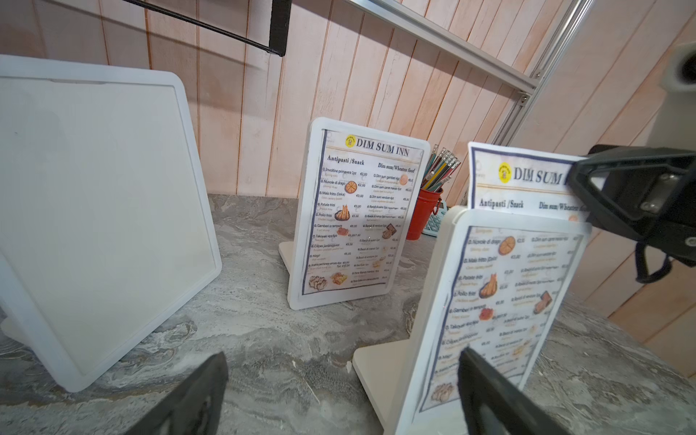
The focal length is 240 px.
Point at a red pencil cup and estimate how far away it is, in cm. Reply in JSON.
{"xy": [429, 201], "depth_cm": 49.0}
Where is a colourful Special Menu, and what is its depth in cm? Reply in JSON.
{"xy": [368, 169], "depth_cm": 27.0}
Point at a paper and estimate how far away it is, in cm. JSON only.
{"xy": [518, 183], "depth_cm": 14.5}
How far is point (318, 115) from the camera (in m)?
0.519
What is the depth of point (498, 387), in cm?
7.1
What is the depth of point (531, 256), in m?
0.183
